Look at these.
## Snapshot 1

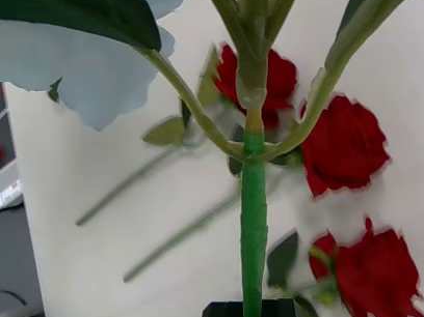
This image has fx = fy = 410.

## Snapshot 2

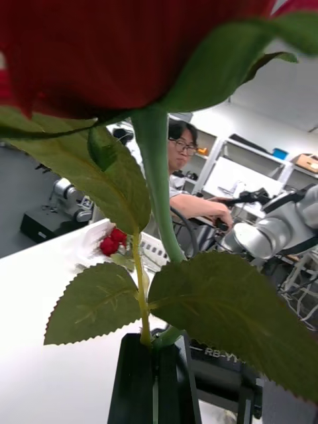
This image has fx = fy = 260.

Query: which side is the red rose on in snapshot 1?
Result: Right
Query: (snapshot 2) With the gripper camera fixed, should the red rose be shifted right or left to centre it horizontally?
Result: Right
